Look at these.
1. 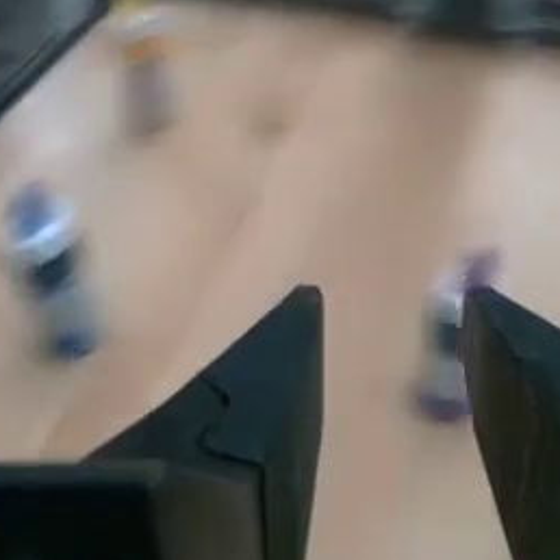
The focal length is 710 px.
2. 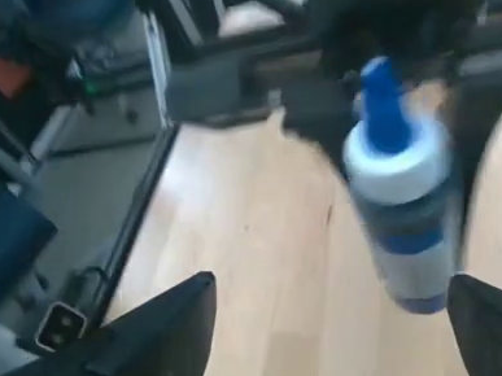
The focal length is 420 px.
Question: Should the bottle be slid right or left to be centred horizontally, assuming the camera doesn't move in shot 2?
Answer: Left.

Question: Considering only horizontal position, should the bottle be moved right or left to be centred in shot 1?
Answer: Right.

